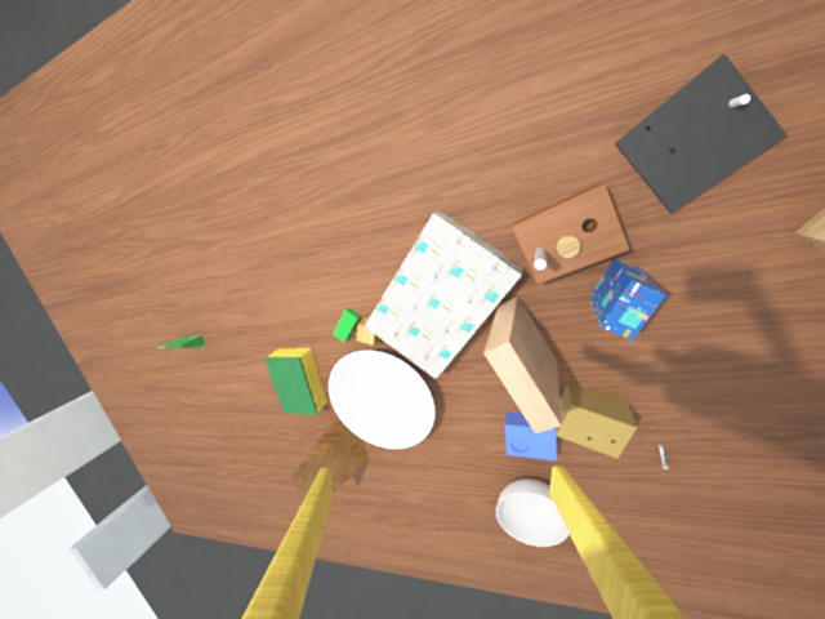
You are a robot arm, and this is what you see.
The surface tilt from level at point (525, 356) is 89°.
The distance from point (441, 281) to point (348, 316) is 0.17 meters.
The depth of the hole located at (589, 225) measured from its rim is 0.03 meters.
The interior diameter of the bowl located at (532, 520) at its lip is 0.10 meters.
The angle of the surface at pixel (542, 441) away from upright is 90°.
